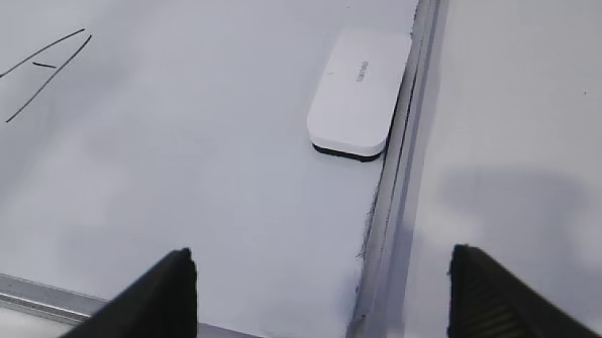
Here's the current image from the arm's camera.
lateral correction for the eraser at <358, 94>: Right.
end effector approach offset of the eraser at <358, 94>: 27.1 centimeters.
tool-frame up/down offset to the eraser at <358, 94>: Down 2.7 centimeters.
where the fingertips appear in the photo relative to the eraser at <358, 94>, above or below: Below.
